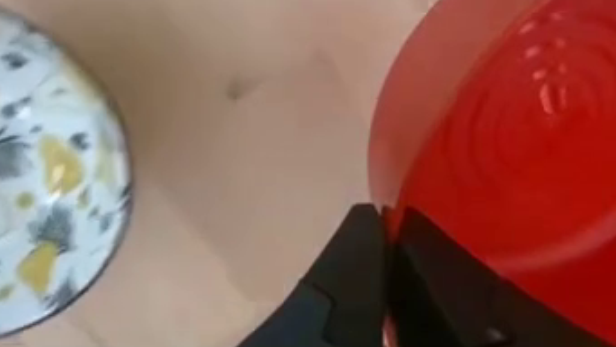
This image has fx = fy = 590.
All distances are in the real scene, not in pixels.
As the crow flies, the point at [116, 299] to the point at [244, 161] is 0.088 m.
Out of the point at [58, 67] and the point at [306, 163], the one further from the camera is the point at [306, 163].
Of the point at [244, 161] and the point at [506, 161], the one nearer the lens is the point at [506, 161].
The estimated depth of the point at [140, 163] from the camera is 0.278 m.
Measured from the camera, the point at [116, 299] is 0.285 m away.
The point at [223, 299] and the point at [58, 67] sit about 0.147 m from each other.
Measured in 3D, the distance from the point at [140, 163] to the point at [306, 163] is 0.079 m.
